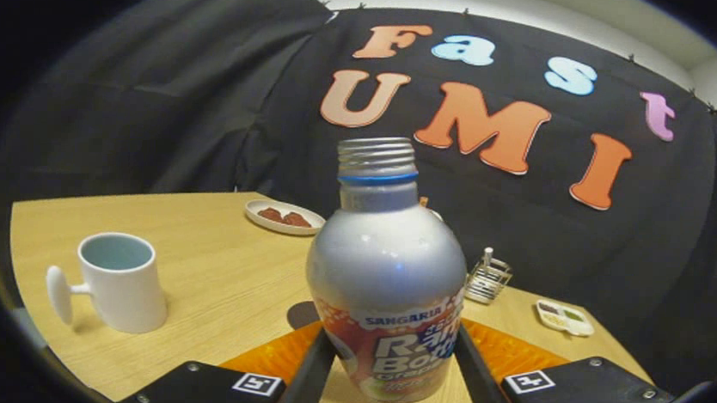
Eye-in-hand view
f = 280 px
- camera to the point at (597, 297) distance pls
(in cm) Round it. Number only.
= 63
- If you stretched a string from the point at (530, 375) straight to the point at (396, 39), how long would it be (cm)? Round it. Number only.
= 110
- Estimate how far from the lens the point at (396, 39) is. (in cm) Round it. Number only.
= 86
